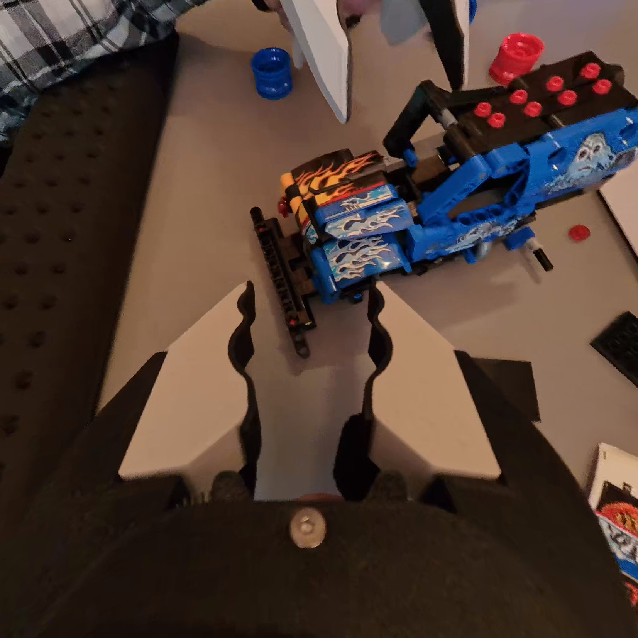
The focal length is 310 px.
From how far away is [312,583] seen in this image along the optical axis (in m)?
0.045

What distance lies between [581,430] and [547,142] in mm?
145

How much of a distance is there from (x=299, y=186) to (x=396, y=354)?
10.7 centimetres

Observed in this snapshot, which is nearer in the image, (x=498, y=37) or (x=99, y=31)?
(x=99, y=31)

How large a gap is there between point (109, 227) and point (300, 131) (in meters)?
0.156

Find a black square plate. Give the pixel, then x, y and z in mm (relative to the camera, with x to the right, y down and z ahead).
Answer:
(633,349), at (179, 16, 182)

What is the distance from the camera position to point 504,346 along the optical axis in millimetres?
184

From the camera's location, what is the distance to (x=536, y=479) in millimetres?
62

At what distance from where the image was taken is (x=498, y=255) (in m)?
0.204

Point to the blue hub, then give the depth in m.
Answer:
(272, 72), 0.242 m

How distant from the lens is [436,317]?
0.191 metres

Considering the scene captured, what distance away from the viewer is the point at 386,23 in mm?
185

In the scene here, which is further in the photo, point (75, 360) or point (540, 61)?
point (540, 61)

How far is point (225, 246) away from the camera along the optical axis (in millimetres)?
209

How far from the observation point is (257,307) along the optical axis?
0.195 metres

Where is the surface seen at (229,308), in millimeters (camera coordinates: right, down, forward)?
(-32, -4, 108)

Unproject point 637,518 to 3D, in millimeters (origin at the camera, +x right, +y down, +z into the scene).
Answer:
(152, 95, 155)

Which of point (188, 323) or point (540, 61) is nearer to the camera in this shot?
point (188, 323)

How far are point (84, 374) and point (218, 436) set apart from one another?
5.91 inches
